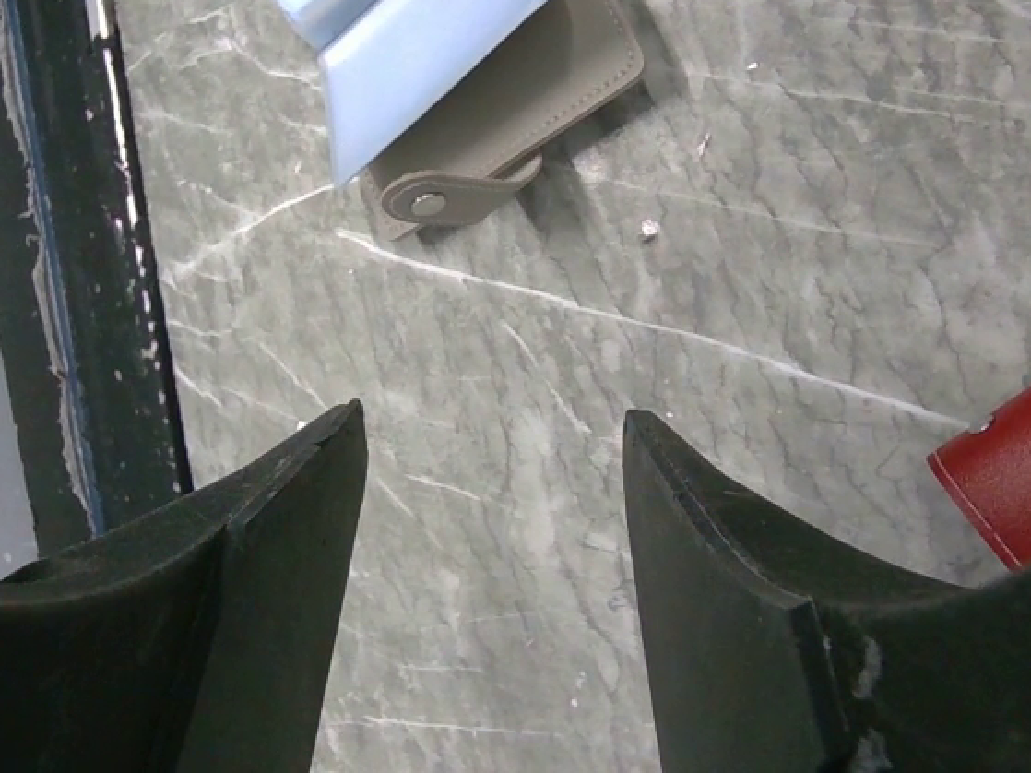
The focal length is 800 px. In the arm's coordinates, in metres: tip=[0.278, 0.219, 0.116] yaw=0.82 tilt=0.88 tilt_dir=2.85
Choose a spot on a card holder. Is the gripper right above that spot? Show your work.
Card holder: at (458, 165)
Spot straight below the gripper: (670, 356)
Error right in the image: about -0.064 m
Error up in the image: about 0.059 m
Image right, in the arm's axes = (cos(yaw), sin(yaw)) = (cos(0.82), sin(0.82)) = (0.682, 0.731)
Image up, in the arm's axes = (-sin(yaw), cos(yaw)) = (-0.731, 0.682)
Move = error right * image right + error up * image up = -0.064 * (0.682, 0.731) + 0.059 * (-0.731, 0.682) = (-0.087, -0.007) m
Target = tip + move = (0.278, 0.219) + (-0.087, -0.007) = (0.191, 0.212) m
Distance to move = sqrt((-0.087)^2 + (-0.007)^2) = 0.087 m
Lined up (within 0.02 m)? 0.087 >= 0.02, so no
